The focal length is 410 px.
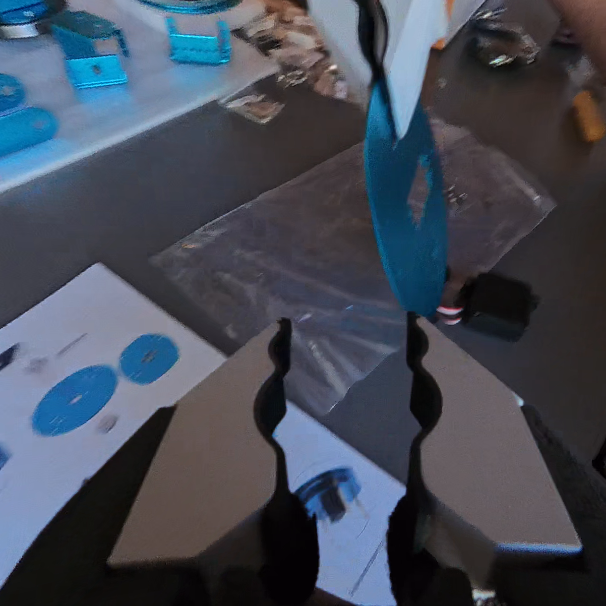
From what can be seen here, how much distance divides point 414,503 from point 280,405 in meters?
0.149

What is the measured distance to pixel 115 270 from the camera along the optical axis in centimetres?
31.0

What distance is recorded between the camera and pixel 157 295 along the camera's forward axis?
0.977ft

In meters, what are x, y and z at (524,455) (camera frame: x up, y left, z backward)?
(-0.031, -0.044, -0.072)

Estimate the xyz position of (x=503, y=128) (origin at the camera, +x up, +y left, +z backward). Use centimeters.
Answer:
(17.3, -21.0, -42.1)

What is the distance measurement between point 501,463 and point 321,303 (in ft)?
0.739

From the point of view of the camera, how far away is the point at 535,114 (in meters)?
0.437

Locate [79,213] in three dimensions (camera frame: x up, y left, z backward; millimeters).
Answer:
(61, 163, -344)

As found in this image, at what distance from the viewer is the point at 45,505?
0.215m

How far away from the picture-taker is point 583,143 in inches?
16.15

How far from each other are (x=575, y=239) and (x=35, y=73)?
20.02 inches

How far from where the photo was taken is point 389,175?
7.41 inches

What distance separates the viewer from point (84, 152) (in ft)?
1.253

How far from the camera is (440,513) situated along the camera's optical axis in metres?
0.062

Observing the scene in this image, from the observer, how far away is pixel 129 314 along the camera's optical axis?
288 millimetres
